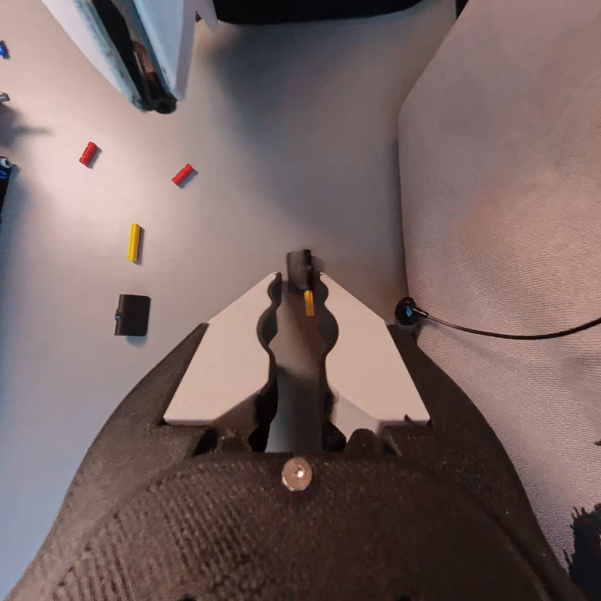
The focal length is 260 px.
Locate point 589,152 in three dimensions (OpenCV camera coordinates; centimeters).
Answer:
(9.1, -4.7, 8.1)

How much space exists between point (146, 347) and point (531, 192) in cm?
19.8

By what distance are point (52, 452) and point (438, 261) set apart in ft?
0.777

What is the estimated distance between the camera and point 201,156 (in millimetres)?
168

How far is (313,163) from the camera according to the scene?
0.168 meters

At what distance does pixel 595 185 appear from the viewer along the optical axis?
8.0 cm

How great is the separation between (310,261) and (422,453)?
0.114 meters

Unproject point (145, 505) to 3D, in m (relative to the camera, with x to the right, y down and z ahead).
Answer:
(-0.028, 0.037, 0.046)

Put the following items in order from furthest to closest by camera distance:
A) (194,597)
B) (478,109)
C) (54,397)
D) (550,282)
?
(54,397) → (478,109) → (550,282) → (194,597)

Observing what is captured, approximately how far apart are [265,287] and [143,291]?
9.0 centimetres

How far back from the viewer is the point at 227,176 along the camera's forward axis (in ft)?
0.544

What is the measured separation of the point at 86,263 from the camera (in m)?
0.157

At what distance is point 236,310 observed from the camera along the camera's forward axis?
10.2 cm

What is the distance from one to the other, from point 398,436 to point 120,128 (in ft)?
0.763

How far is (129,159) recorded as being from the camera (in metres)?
0.166

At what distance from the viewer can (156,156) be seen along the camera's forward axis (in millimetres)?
167

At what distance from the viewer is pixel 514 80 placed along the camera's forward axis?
99 mm

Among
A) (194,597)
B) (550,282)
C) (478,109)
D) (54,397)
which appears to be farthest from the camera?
(54,397)

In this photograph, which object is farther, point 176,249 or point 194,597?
point 176,249

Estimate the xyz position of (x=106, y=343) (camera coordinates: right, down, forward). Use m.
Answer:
(-0.115, 0.025, 0.151)

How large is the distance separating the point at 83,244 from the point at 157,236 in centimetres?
4.6

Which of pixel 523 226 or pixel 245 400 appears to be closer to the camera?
pixel 245 400

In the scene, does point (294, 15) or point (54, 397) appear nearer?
point (54, 397)
